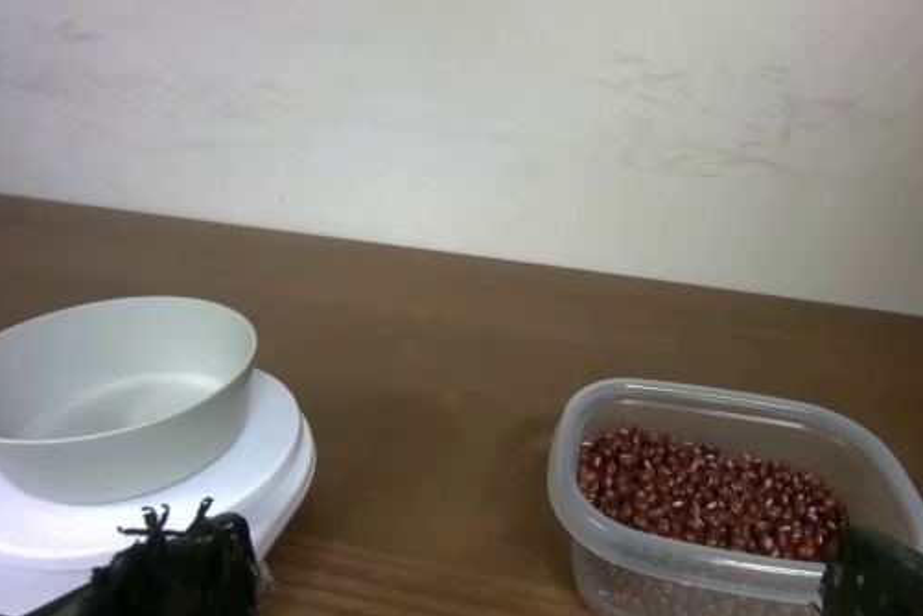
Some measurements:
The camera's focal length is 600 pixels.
the bowl at pixel (105, 404) distance (gripper tips) - 314 millimeters
sideways move to the scale at pixel (35, 541) - left 210 millimeters
the scale at pixel (35, 541) distance along gripper axis - 111 millimeters
